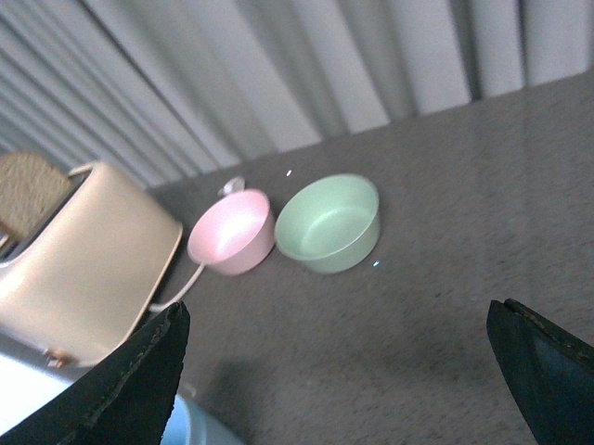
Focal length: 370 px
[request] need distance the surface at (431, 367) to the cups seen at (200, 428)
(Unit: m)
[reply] Roughly 0.177m.
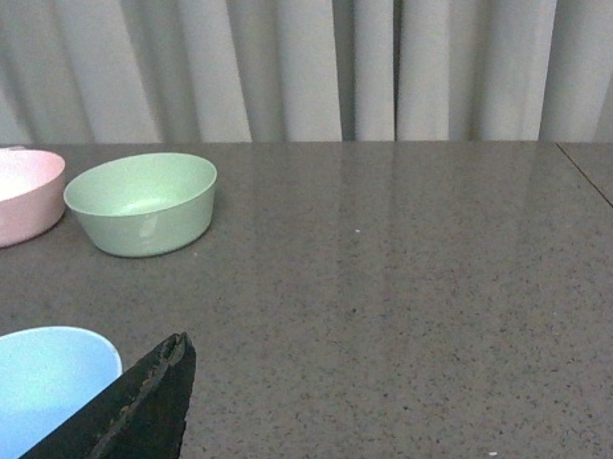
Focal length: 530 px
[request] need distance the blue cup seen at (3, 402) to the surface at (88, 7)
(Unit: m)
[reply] Roughly 0.477m.
